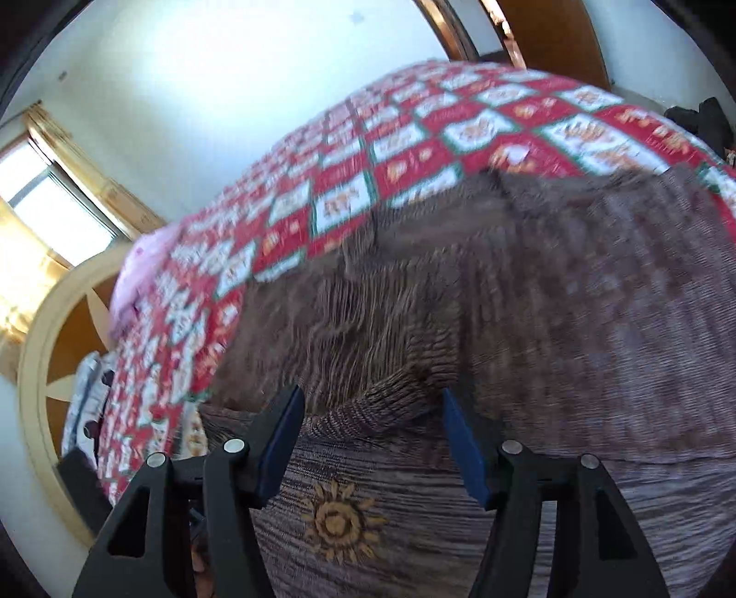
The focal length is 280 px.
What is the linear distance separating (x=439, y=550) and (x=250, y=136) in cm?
231.8

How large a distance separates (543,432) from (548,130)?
0.285 meters

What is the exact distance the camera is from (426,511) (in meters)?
0.110

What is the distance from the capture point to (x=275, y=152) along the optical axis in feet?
2.972

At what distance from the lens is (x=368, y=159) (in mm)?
360

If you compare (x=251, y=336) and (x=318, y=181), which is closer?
(x=251, y=336)

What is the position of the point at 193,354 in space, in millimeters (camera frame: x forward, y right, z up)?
(344, -252, -55)

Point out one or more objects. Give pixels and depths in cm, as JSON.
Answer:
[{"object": "golden sun motif", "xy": [338, 520], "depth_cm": 12.7}]

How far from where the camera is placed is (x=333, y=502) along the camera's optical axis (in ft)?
0.443

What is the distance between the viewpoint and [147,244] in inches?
44.10

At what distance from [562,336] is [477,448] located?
80 millimetres

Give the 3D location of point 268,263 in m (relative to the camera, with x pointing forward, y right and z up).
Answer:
(0.338, -0.130, 0.066)

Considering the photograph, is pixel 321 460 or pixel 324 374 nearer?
pixel 321 460

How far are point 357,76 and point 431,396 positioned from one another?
2183 mm

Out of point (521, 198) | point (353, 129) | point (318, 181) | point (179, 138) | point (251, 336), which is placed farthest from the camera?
point (179, 138)

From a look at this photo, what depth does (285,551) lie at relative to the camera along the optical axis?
127mm

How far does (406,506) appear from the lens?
0.381ft

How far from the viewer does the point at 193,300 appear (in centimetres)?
48.3
